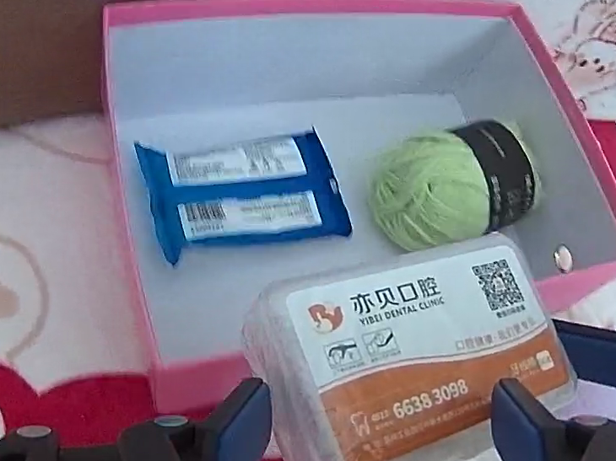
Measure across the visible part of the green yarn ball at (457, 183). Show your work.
True size ~ 11.2 cm
Endpoints: (368, 204), (532, 166)
Size in pixels = sqrt((532 - 368)**2 + (204 - 166)**2) = 168 px
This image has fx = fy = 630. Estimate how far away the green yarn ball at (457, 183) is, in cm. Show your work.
Depth = focal length * true size / size in pixels = 630 * 11.2 / 168 = 42.0 cm
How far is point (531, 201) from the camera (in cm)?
42.1
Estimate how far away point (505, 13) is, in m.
0.432
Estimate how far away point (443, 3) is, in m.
0.401
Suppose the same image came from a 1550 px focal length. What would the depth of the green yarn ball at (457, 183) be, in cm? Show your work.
Depth = focal length * true size / size in pixels = 1550 * 11.2 / 168 = 103.3 cm
